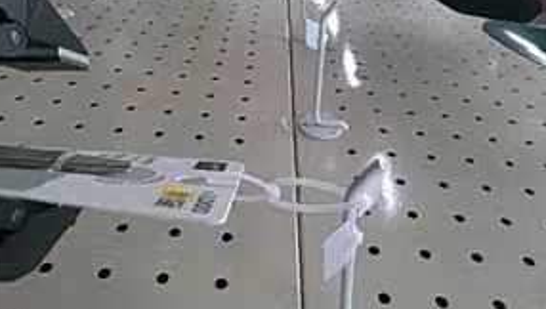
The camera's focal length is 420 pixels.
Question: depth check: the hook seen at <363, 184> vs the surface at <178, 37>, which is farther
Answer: The surface at <178, 37>.

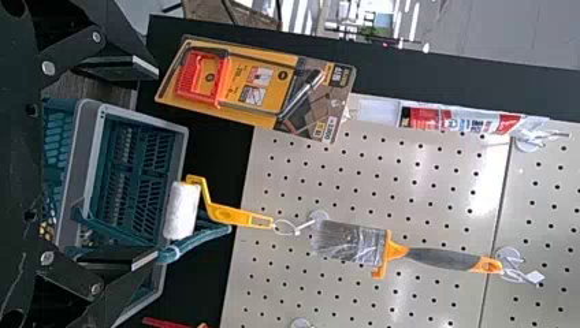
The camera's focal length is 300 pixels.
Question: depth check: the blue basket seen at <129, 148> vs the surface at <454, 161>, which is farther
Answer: The blue basket seen at <129, 148>.

